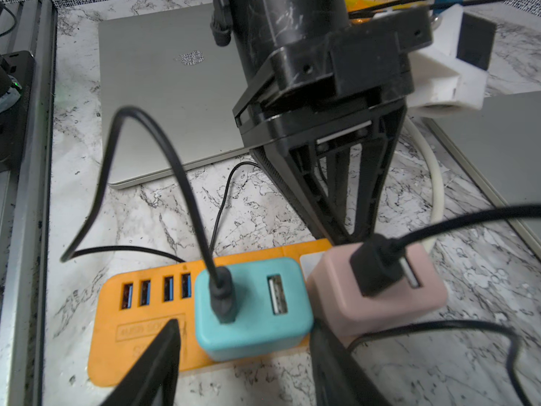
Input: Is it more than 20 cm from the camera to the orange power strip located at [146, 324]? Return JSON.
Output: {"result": false}
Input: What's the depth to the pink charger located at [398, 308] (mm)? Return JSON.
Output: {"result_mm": 90}
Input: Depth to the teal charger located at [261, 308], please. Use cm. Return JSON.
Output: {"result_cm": 9}
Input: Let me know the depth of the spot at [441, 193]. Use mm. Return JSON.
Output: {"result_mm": 213}
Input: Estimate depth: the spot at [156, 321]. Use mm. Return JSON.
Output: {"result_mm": 120}
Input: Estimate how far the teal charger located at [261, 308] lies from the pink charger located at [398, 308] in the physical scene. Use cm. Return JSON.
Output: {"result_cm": 5}
